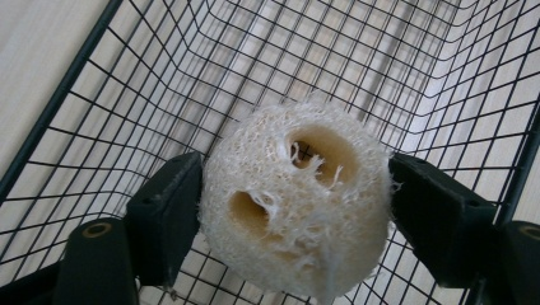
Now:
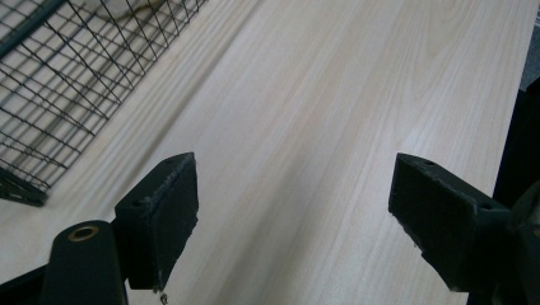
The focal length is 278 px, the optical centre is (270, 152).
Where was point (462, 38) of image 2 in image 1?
out of view
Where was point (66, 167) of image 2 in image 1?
out of view
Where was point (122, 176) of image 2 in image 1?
out of view
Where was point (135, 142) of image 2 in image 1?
out of view
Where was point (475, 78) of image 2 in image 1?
out of view
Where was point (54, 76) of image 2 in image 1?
out of view
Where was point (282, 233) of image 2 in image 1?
out of view
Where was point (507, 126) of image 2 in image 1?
out of view
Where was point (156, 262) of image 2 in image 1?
on the gripper
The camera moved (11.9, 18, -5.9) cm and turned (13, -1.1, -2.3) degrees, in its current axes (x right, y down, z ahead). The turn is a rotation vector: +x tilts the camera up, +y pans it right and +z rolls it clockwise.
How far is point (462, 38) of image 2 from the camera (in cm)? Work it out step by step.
In image 1: out of view, so can't triangulate
Depth ~ 22.1 cm
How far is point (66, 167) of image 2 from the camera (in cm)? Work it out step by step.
In image 1: out of view, so can't triangulate
Depth ~ 17.0 cm
